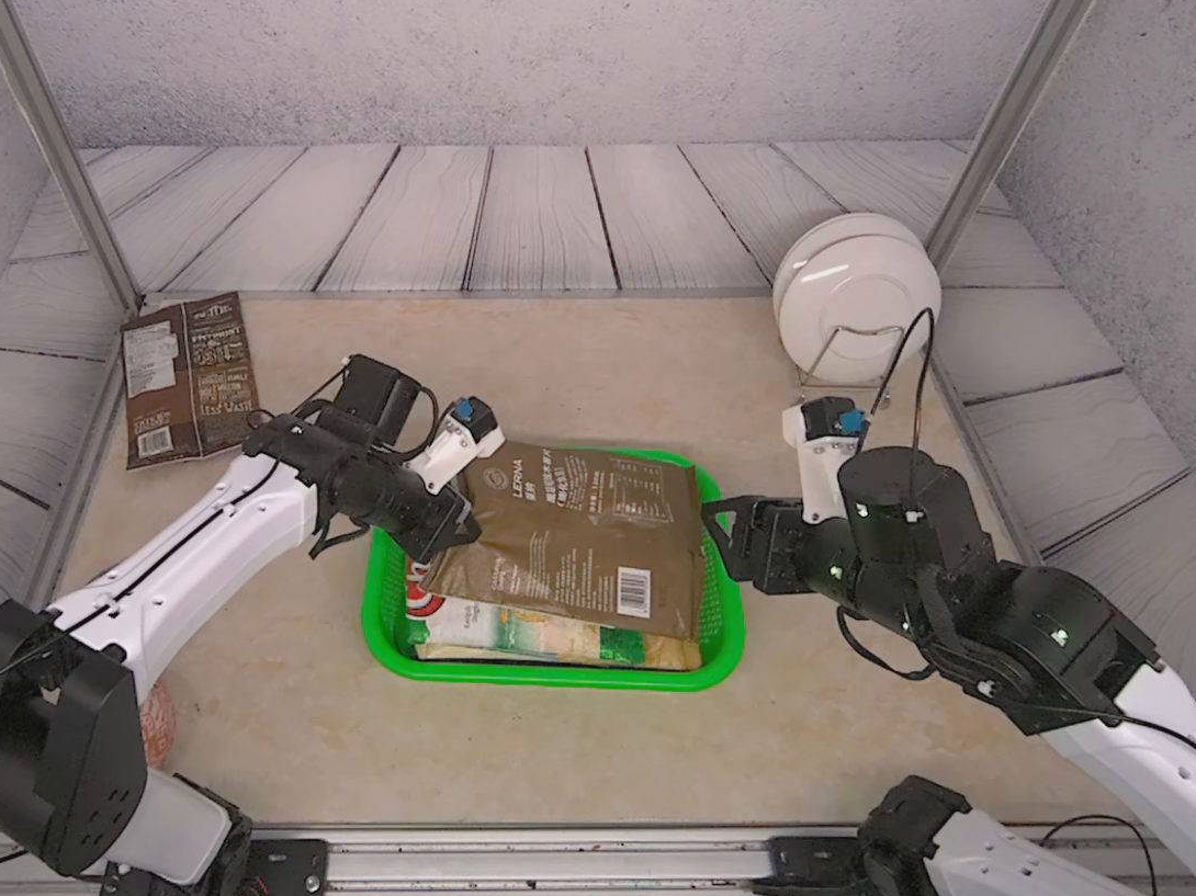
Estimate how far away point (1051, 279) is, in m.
0.98
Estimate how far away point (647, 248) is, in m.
1.21
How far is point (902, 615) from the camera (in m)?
0.52
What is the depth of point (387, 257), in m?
1.22
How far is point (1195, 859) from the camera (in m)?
0.43
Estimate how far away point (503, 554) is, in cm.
81.1
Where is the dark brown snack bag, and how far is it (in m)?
(195, 346), 1.155 m
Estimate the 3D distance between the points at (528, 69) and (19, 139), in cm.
62.4
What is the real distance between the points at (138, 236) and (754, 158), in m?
0.86
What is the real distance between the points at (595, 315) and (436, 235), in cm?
26.2
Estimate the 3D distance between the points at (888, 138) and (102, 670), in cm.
106.7
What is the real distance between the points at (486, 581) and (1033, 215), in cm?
80.4
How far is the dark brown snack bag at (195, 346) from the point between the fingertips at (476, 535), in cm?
55.3
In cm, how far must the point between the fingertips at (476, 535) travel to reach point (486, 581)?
4.5
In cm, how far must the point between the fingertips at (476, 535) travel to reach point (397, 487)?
14.4
